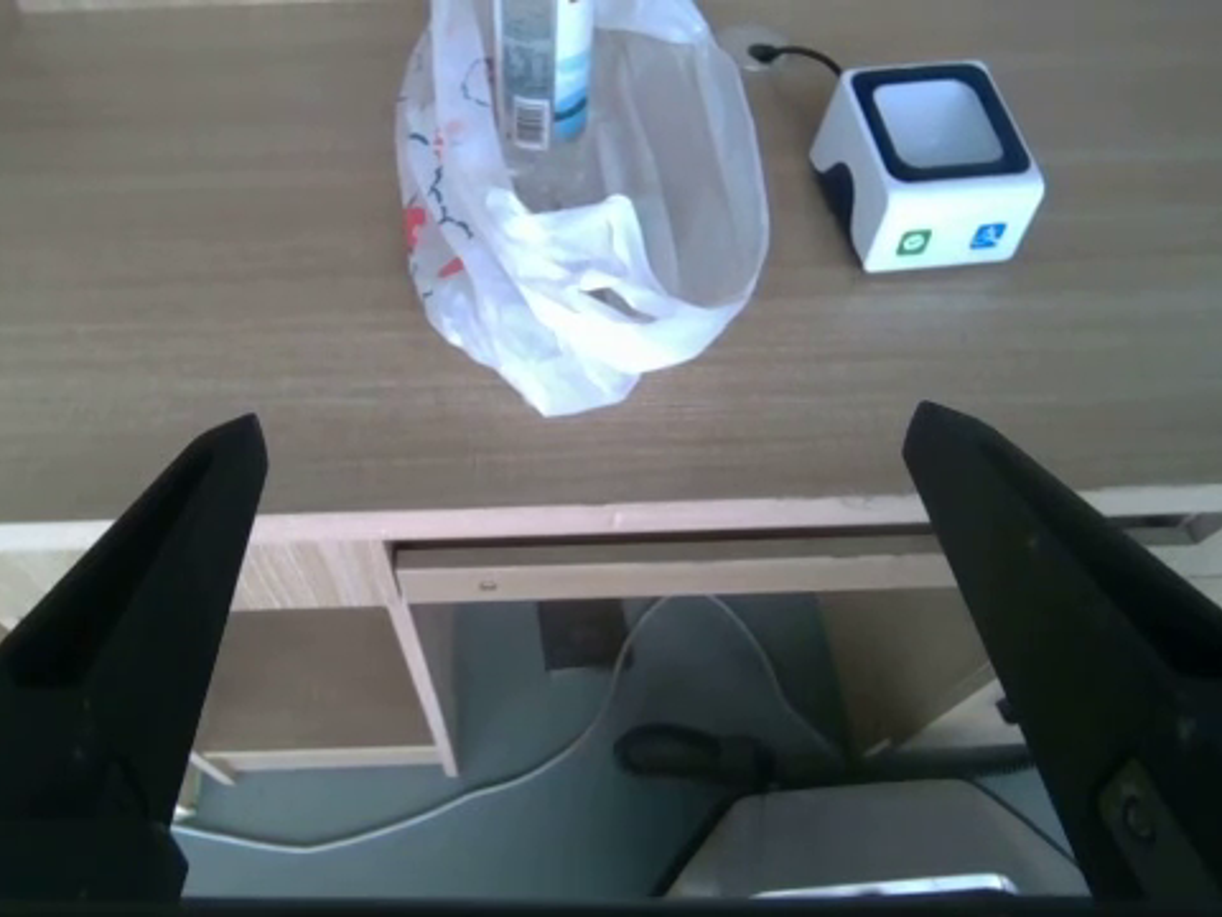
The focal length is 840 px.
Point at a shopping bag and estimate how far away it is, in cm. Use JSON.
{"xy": [581, 217], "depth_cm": 33.9}
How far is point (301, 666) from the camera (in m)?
0.977
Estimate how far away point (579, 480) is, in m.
0.416
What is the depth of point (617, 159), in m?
0.540
